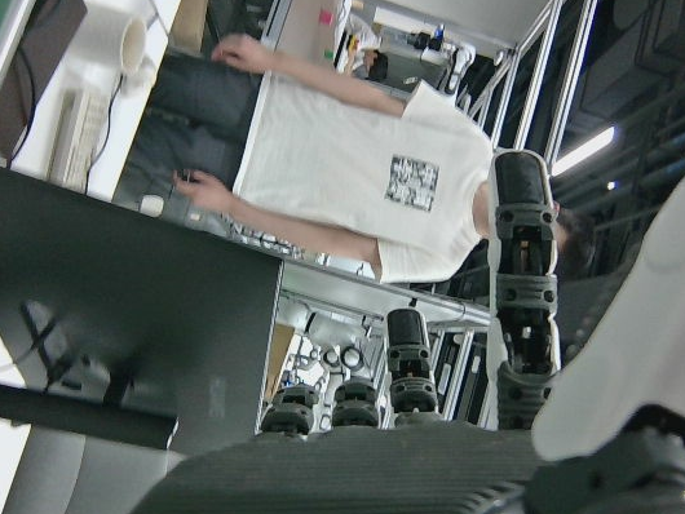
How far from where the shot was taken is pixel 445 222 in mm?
1730

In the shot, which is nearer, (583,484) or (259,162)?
(583,484)

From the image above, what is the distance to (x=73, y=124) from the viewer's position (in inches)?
35.19

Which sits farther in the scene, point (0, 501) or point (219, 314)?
point (0, 501)

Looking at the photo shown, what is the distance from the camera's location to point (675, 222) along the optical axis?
94 millimetres

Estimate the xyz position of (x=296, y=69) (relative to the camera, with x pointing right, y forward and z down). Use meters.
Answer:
(-0.131, 1.755, -0.542)

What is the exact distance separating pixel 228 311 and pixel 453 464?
53.5 centimetres

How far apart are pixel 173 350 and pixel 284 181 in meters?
1.125

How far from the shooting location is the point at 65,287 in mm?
634

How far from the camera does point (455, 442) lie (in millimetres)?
120

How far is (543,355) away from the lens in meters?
0.178

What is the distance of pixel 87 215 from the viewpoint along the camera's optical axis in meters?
0.580

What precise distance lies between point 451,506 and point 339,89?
1.738 m

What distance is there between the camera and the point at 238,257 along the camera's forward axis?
587 millimetres

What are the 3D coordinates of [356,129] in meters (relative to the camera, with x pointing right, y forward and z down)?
(0.040, 1.751, -0.368)

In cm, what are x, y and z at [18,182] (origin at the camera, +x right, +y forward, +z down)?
(-29.9, 57.0, -6.8)

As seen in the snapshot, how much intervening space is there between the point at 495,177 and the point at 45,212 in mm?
489

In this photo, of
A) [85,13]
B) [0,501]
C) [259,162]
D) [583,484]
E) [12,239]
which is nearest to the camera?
[583,484]

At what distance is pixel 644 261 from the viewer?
9.7cm

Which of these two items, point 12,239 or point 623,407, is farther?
point 12,239

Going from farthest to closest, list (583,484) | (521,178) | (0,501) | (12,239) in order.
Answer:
(0,501)
(12,239)
(521,178)
(583,484)

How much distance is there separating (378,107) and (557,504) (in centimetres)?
174.1

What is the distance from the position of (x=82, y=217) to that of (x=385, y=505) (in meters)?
0.552
